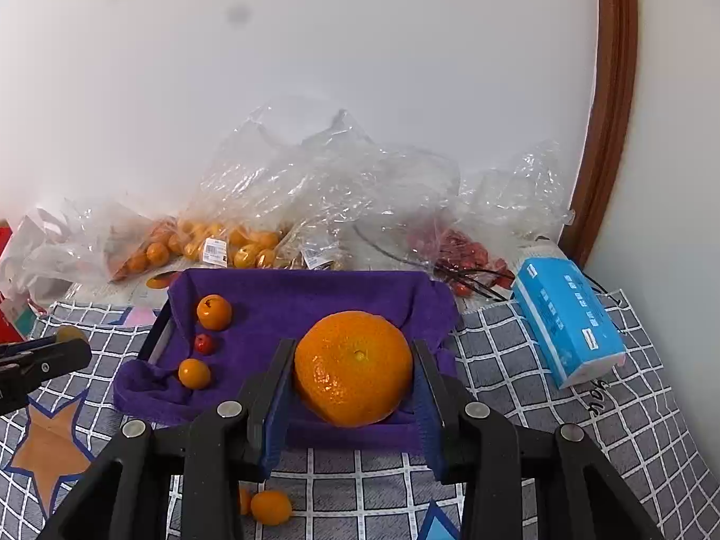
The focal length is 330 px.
**Question:** Do you know how wide the small orange at (351, 359) is? Answer in a sentence.
**Answer:** I'd say 3.9cm.

**Question:** Is the red fruit at (204, 343) nearer to the camera than the purple cloth, or the other way round? Answer in a sentence.
**Answer:** It looks like the red fruit is nearer.

**Question:** At what distance from the camera does the small orange at (351, 359) appear? Answer in a sentence.
**Answer:** It's 9.9cm away.

**Question:** What is the true 3D distance from the blue tissue pack at (580, 343) to the purple cloth at (275, 305)? Tell me briefly.
**Answer:** Approximately 35.8cm.

